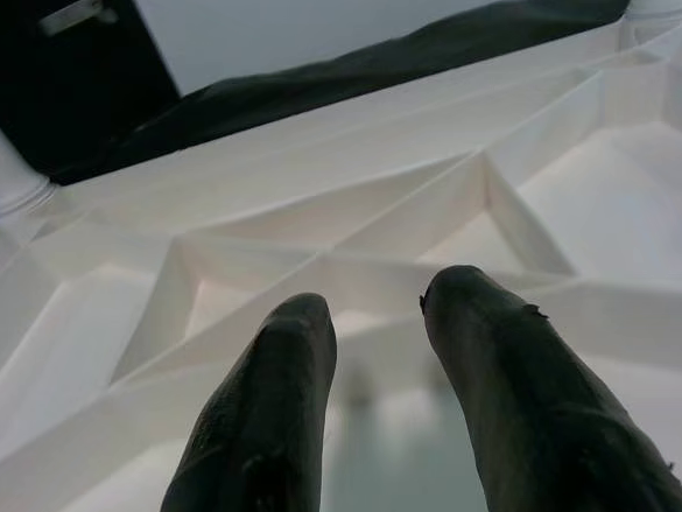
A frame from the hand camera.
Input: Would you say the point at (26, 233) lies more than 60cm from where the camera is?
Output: no
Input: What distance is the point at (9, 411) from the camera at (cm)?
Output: Roughly 23cm from the viewpoint.
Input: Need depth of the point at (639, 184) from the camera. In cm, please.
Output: 24cm or so.
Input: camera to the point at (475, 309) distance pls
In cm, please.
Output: That's 8cm.
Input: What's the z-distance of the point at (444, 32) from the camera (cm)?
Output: I'd estimate 56cm.
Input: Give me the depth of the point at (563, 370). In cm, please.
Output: Estimated at 6cm.
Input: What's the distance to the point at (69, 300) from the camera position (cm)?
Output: Estimated at 30cm.
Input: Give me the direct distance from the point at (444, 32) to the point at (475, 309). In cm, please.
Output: Straight line: 56cm.
